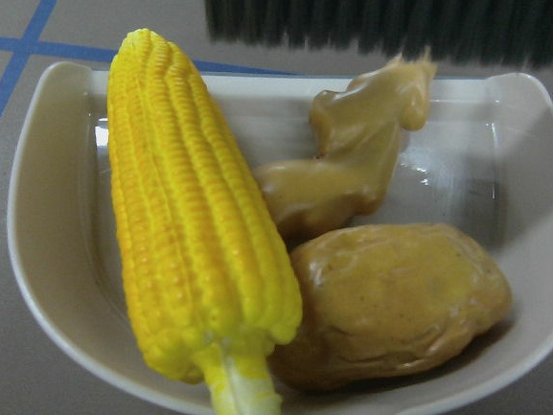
Measured from the camera, the farther of pixel column 68, row 301 and pixel column 347, row 72 is pixel column 347, row 72.
Measured from the camera, the farther of pixel column 264, row 413 and pixel column 2, row 98 is pixel column 2, row 98.
Measured from the camera, the farther of pixel column 152, row 260 and pixel column 467, row 278 is pixel column 467, row 278.
The range from the camera to pixel column 16, row 293 is 20.7 cm.
As the crow flies, pixel column 467, row 278 to pixel column 152, row 260 is 10.4 cm.
The straight-line distance between pixel column 16, row 293 and pixel column 347, row 72 is 20.8 cm.
